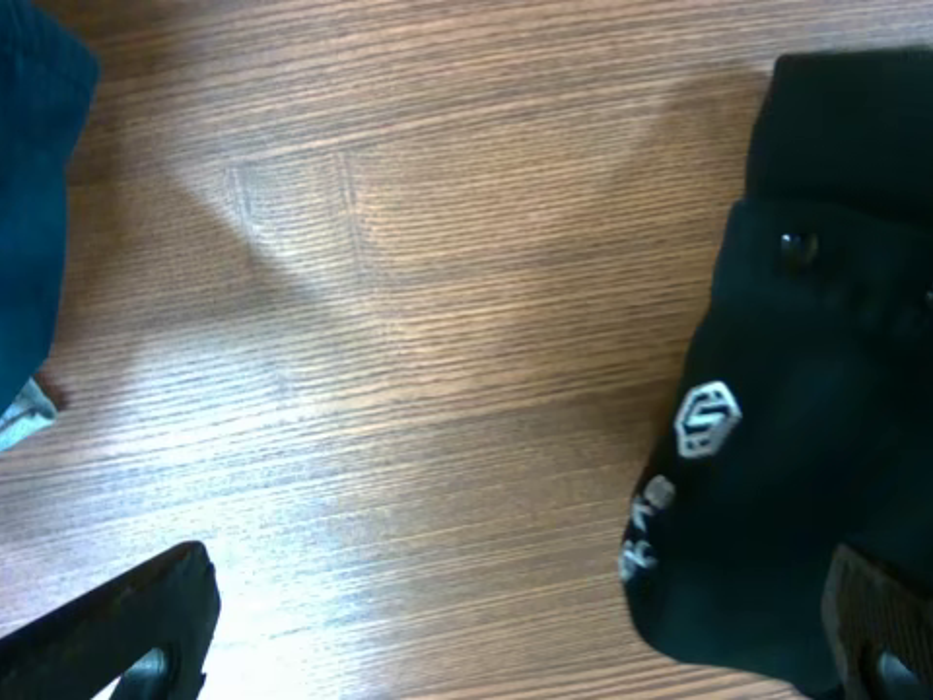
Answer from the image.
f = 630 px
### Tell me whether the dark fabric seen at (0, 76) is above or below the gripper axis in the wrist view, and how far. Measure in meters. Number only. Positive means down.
-0.065

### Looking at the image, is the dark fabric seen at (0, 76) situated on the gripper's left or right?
left

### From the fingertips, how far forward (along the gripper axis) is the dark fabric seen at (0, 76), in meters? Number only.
0.101

